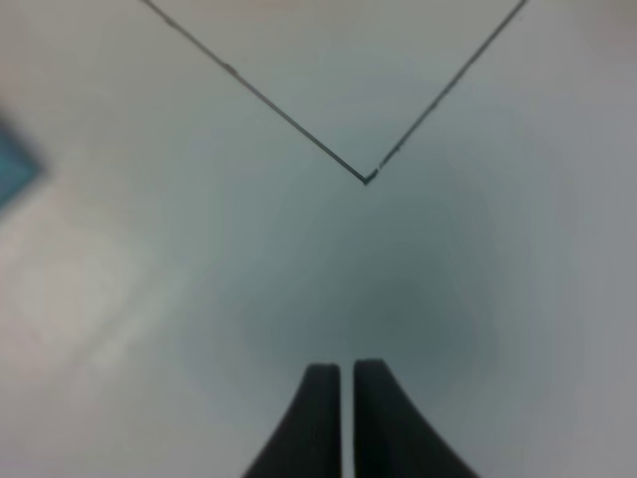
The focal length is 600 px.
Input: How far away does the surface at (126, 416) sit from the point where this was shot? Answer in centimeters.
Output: 30.3 centimeters
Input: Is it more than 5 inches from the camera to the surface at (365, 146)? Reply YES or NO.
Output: YES
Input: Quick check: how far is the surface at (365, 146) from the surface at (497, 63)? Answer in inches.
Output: 3.5 inches
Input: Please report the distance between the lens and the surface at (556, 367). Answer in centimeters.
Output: 34.2 centimeters
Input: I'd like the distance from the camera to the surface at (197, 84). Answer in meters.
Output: 0.310 meters
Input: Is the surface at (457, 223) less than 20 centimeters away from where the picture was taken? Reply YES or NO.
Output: NO
